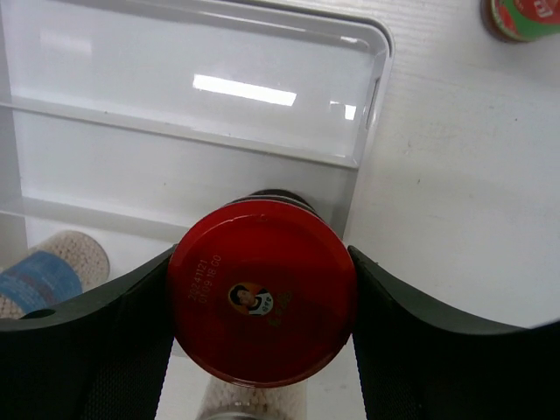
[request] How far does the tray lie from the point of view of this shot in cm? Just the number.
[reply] 25.1
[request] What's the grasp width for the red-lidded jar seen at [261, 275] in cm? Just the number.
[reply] 6.5
